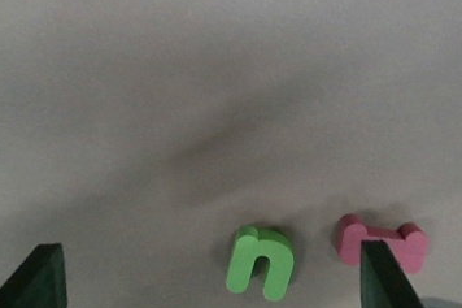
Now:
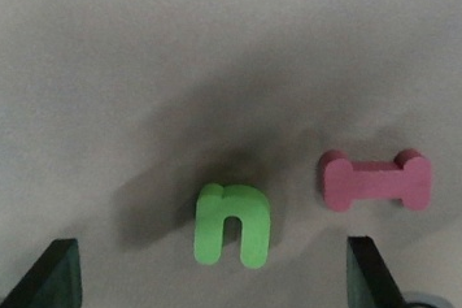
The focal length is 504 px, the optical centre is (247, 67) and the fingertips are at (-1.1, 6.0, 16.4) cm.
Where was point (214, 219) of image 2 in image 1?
[248, 256]
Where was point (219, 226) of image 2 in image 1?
[251, 263]
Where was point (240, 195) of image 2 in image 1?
[272, 240]
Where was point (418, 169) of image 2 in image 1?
[417, 242]
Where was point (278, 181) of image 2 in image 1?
[303, 234]
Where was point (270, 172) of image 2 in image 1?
[297, 225]
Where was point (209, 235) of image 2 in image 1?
[241, 269]
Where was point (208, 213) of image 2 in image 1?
[244, 251]
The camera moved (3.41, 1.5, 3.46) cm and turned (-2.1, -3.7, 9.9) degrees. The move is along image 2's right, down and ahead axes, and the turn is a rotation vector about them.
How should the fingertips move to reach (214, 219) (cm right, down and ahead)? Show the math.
Same point in image 1: (248, 256)
Lens distortion: small
With the camera's turn undone = (248, 256) rotated by (2.1, 3.7, -9.9) degrees = (311, 230)
Parallax in x = 311 - 214 = 97 px
Pixels from centre = 311 - 247 = 64 px
Depth = (focal length * move right - pixels from centre * move ahead) / parallax = (504 * 3.41 - 64 * 3.46) / 97 = (1718.64 - 221.44) / 97 = 1497.2 / 97 = 15.4 cm
Right of the camera = (x - centre x) * depth / focal length = (214 - 247) * 15.4 / 504 = -1.0 cm
Down from the camera = (y - centre y) * depth / focal length = (219 - 67) * 15.4 / 504 = 4.6 cm
From the fingertips = (right, down, depth) - fingertips = (-1.0, 4.6, 15.4) - (-1.1, 6.0, 16.4) = (0.1, -1.4, -1.0) cm
Between the fingers? maybe
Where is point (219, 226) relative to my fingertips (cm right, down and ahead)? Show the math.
Same point in image 1: (251, 263)
Lens distortion: small
With the camera's turn undone = (251, 263) rotated by (2.1, 3.7, -9.9) degrees = (315, 237)
Parallax in x = 315 - 219 = 96 px
Pixels from centre = 315 - 247 = 68 px
Depth = (focal length * move right - pixels from centre * move ahead) / parallax = (504 * 3.41 - 68 * 3.46) / 96 = (1718.64 - 235.28) / 96 = 1483.36 / 96 = 15.5 cm
Right of the camera = (x - centre x) * depth / focal length = (219 - 247) * 15.5 / 504 = -0.9 cm
Down from the camera = (y - centre y) * depth / focal length = (226 - 67) * 15.5 / 504 = 4.9 cm
From the fingertips = (right, down, depth) - fingertips = (-0.9, 4.9, 15.5) - (-1.1, 6.0, 16.4) = (0.2, -1.1, -0.9) cm
Between the fingers? maybe
